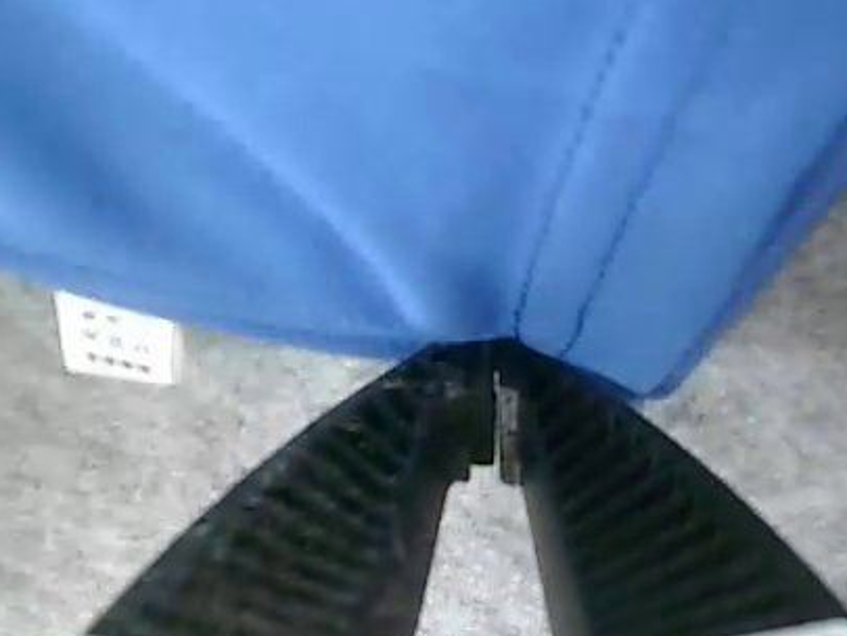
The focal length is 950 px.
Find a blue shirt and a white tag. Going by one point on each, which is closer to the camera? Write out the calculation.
Blue shirt: pixel (417, 19), depth: about 10.1 cm
White tag: pixel (118, 337), depth: about 14.1 cm
Compare the depths: 10.1 < 14.1
Closer: blue shirt
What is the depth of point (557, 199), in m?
0.114
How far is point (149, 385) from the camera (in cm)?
14.7
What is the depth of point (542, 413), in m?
0.114
